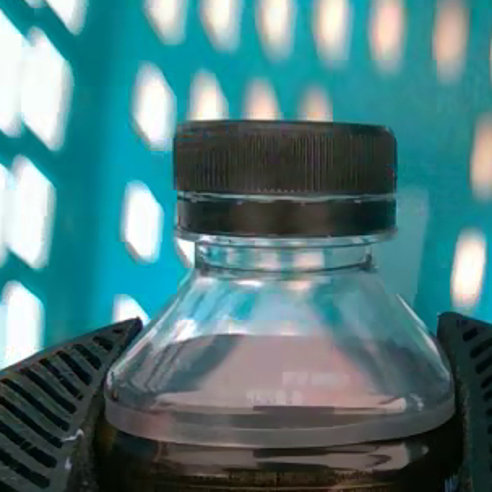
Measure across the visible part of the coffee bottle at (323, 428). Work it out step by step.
Physical size ≈ 5.6 cm
Edge pixels: (98, 428), (458, 428)
Apparent size = 458 - 98 = 360 px
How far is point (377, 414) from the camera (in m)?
0.093
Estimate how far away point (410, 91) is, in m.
0.200
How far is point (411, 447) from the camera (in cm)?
9.4
